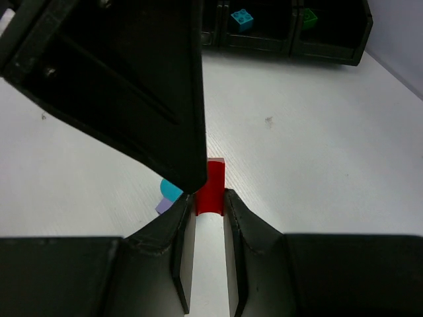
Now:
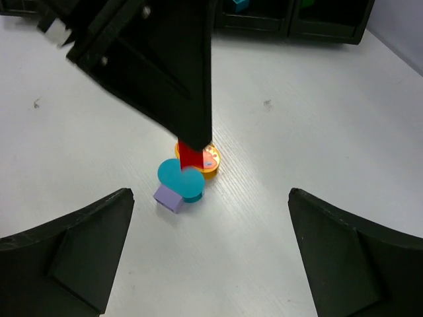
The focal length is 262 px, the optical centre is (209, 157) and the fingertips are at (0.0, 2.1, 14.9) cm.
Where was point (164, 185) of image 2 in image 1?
[166, 199]
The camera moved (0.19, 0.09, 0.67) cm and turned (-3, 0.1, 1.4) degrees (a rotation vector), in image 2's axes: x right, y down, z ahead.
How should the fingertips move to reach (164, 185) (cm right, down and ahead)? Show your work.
Same point in image 1: (166, 199)
Lens distortion: small
With the camera's turn undone = (166, 199) rotated by (3, -0.1, -1.4) degrees = (167, 186)
Disparity in x = 167 - 164 = 3 px, too small to triangulate
Depth by eye ≈ 32.1 cm
Right of the camera = (x - centre x) × depth / focal length = (164 - 209) × 32.1 / 262 = -5.5 cm
Down from the camera = (y - centre y) × depth / focal length = (185 - 157) × 32.1 / 262 = 3.4 cm
From the fingertips = (right, down, depth) - fingertips = (-5.5, 3.4, 32.1) - (0.0, 2.1, 14.9) = (-5.5, 1.3, 17.2) cm
Is that point where the fingertips would close? no
